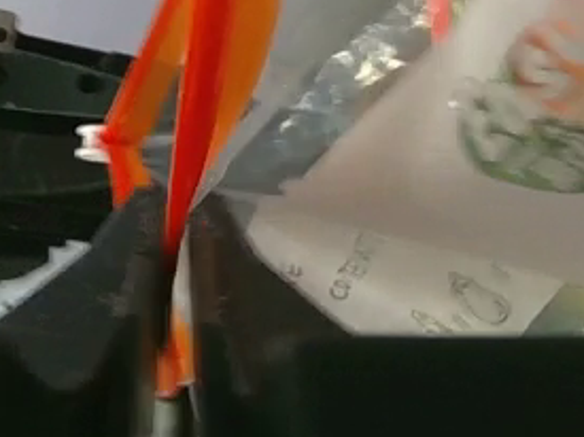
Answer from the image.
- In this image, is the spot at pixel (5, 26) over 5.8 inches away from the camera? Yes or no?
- yes
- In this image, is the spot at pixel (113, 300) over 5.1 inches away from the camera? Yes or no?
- no
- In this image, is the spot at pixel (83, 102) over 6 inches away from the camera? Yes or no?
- yes
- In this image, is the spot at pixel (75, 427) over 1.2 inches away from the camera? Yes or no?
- yes
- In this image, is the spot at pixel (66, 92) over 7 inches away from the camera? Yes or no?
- yes
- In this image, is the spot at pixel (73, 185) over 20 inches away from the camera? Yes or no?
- no
